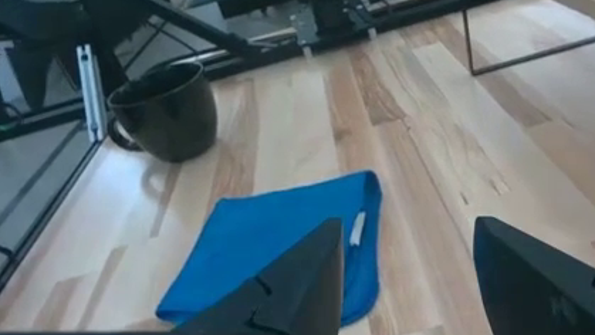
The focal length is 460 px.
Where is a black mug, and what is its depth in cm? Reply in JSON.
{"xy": [162, 104], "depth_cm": 48.2}
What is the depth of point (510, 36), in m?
0.619
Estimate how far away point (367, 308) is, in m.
0.298
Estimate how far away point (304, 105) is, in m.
0.584
